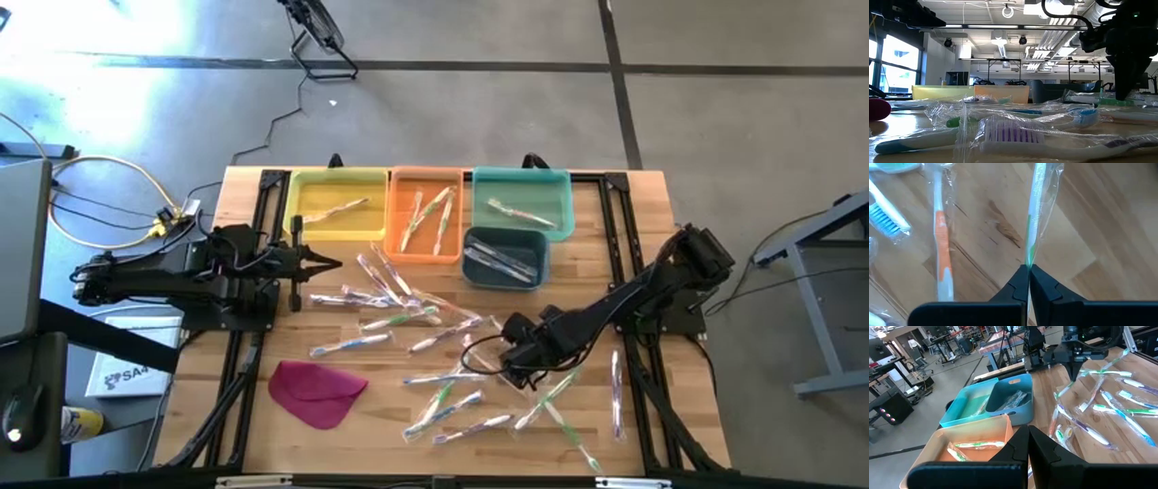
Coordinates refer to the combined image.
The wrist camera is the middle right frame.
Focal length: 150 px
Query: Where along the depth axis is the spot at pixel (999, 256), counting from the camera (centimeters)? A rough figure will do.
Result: 13 cm
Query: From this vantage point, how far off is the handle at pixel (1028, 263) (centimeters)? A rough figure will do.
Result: 10 cm
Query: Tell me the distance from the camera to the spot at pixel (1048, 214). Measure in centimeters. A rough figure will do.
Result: 13 cm
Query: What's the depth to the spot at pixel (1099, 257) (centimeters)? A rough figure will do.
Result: 14 cm
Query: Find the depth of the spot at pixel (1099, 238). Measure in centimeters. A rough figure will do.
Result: 14 cm
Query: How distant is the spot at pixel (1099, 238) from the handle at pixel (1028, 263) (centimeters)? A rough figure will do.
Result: 8 cm
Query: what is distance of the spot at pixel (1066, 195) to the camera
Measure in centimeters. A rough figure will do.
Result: 13 cm
